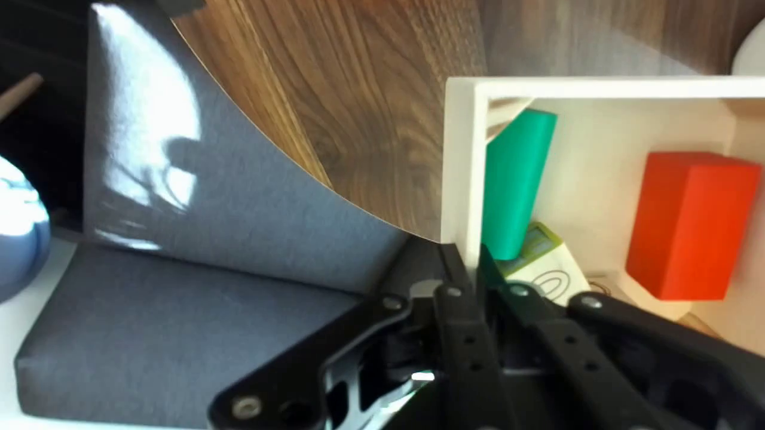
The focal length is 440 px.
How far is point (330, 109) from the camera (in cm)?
31.8
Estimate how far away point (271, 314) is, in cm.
118.2
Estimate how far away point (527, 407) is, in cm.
8.7
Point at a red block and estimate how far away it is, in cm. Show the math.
Pixel: (687, 227)
Edges: (676, 302), (707, 152)
Size in the image = √((707 - 676)² + (302 - 152)²) = 153 px
Physical size ≈ 6.9 cm
Distance from the camera = focal length × physical size / size in the image = 440 × 6.9 / 153 = 19.8 cm
